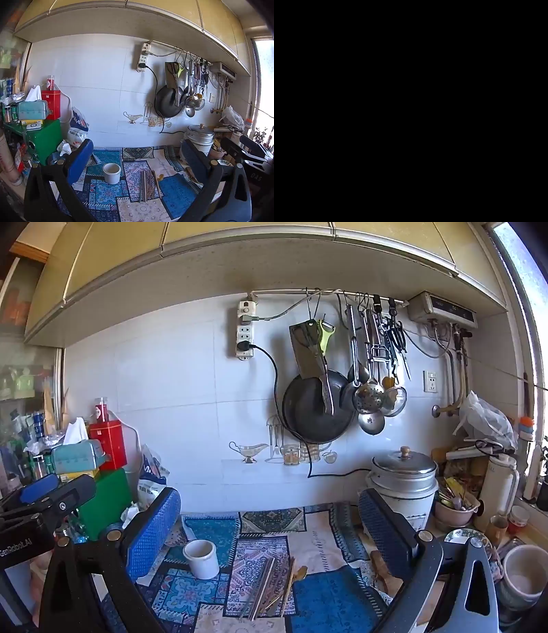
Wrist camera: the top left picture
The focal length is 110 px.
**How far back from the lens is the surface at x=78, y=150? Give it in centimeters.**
It's about 8.7 centimeters away.

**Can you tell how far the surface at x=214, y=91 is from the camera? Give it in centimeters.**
Close to 81.0 centimeters.

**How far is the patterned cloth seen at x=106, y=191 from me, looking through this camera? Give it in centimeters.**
Depth: 38.3 centimeters.

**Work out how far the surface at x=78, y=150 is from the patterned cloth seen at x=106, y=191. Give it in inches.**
About 18.7 inches apart.

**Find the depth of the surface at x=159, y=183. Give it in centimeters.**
I'd estimate 48.2 centimeters.

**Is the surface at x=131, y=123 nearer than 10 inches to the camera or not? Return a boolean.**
false

